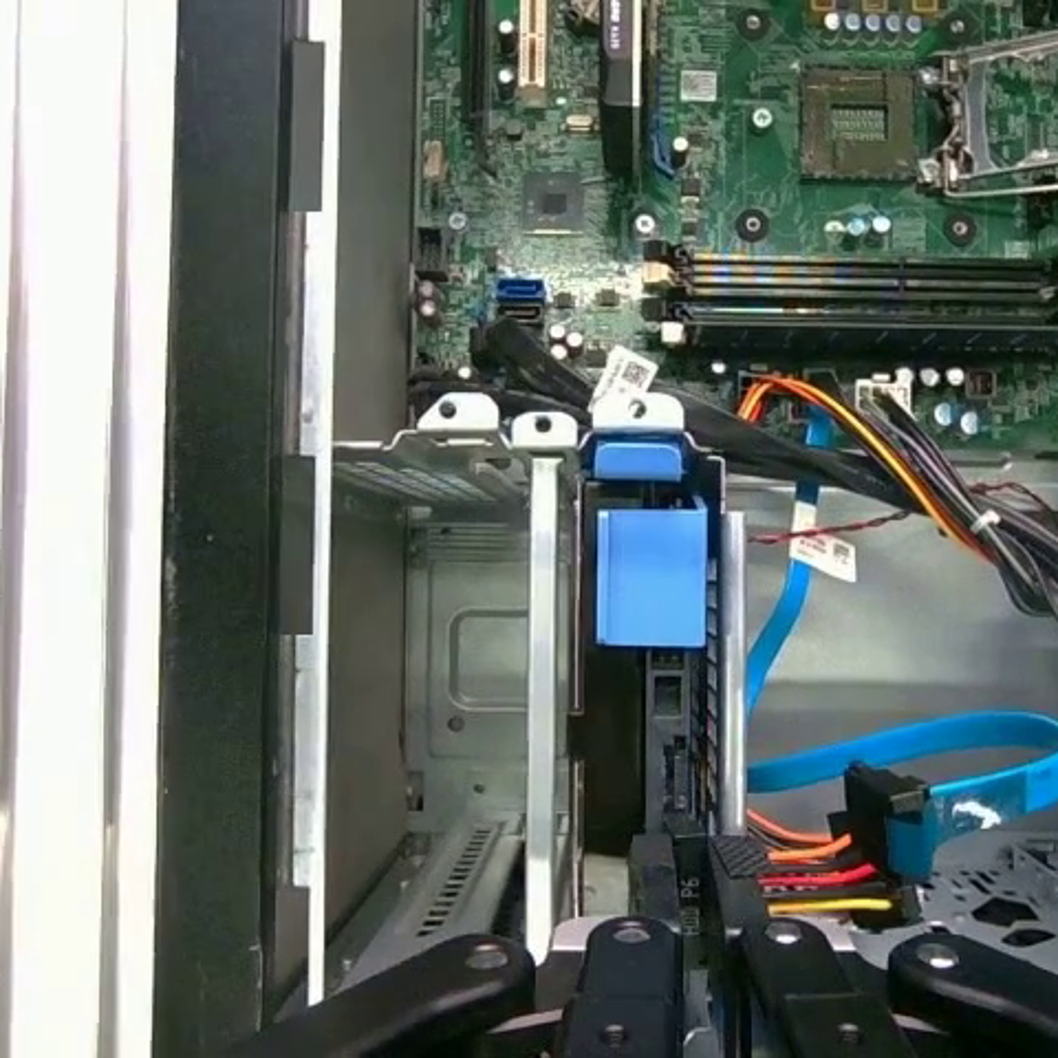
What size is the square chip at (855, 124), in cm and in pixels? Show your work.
Physical size ~ 4.1 cm
Edge pixels: (803, 124), (915, 124)
Size in the image = 915 - 803 = 112 px
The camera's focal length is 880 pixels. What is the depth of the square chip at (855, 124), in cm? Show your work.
Distance = focal length * physical size / size in the image = 880 * 4.1 / 112 = 32.2 cm
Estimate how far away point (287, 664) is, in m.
0.15
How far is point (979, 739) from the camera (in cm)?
20.0
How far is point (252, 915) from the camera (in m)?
0.15
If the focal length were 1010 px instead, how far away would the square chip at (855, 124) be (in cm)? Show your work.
Distance = focal length * physical size / size in the image = 1010 * 4.1 / 112 = 37.0 cm
